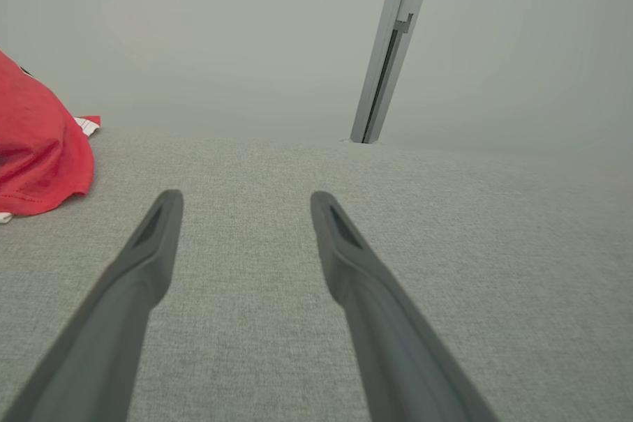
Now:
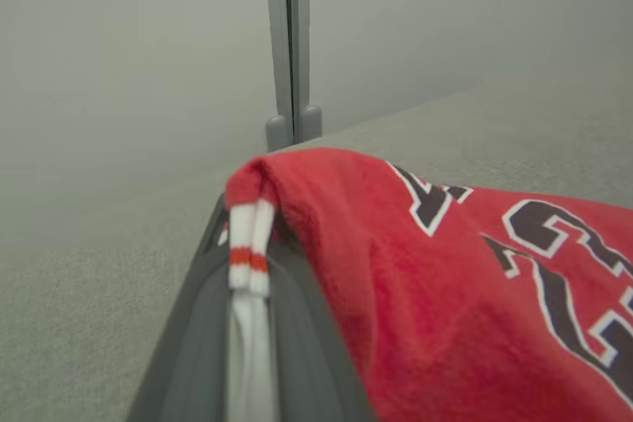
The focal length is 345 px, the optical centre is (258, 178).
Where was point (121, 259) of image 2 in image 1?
[234, 148]
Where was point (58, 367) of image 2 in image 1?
[195, 172]
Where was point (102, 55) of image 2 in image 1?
[246, 50]
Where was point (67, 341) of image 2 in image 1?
[200, 165]
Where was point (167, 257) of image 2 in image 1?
[261, 154]
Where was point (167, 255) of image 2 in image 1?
[261, 154]
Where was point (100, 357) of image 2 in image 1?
[218, 175]
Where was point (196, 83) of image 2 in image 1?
[299, 91]
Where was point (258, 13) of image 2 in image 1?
[362, 57]
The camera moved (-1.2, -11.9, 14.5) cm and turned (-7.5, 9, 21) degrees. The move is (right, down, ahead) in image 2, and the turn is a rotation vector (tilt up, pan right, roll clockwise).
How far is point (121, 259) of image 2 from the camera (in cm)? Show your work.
In image 1: (234, 148)
Lens distortion: small
Without the rotation = (234, 148) rotated by (7.5, -9, -21) degrees = (161, 123)
Disparity in y = 123 − 259 = -136 px
Pixels from centre = 123 − 178 = -55 px
Depth = (focal length × move down − pixels from centre × move ahead) / disparity = (345 × (-11.9) − (-55) × 14.5) / (-136) = (-4105.5 − (-797.5)) / (-136) = -3308 / (-136) = 24.3 cm
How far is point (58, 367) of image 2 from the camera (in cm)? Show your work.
In image 1: (195, 172)
Lens distortion: small
Without the rotation = (195, 172) rotated by (7.5, -9, -21) degrees = (131, 161)
Disparity in y = 161 − 367 = -206 px
Pixels from centre = 161 − 178 = -17 px
Depth = (focal length × move down − pixels from centre × move ahead) / disparity = (345 × (-11.9) − (-17) × 14.5) / (-206) = (-4105.5 − (-246.5)) / (-206) = -3859 / (-206) = 18.7 cm
